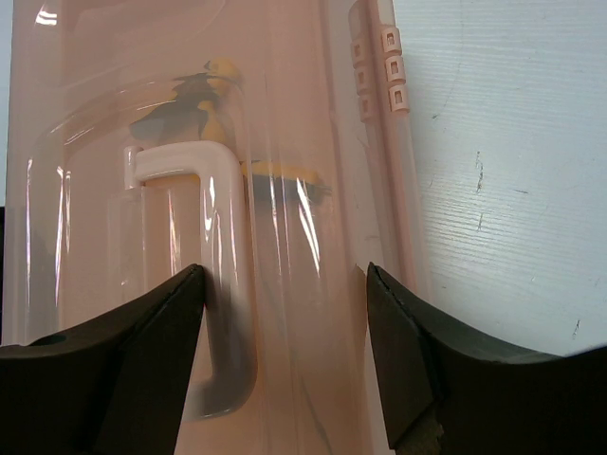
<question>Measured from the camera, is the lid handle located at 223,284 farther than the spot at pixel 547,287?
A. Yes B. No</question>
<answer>B</answer>
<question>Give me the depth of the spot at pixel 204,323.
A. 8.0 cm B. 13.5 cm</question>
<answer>B</answer>
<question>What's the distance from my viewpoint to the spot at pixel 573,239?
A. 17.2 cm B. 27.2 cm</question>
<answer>B</answer>
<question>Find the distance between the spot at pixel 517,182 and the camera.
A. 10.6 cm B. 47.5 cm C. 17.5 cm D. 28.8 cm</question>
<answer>D</answer>
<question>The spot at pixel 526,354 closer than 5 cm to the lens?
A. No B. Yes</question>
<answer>A</answer>
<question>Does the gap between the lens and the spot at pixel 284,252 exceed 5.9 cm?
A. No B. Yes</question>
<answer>B</answer>
